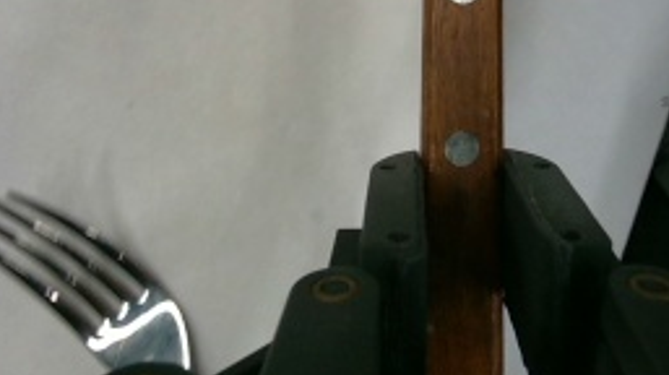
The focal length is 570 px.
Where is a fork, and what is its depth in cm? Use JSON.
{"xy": [97, 277], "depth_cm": 14.9}
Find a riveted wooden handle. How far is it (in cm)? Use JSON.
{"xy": [462, 108], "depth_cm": 8.6}
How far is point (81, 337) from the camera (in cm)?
14.8
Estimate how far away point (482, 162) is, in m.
0.09
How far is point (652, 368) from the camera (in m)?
0.05
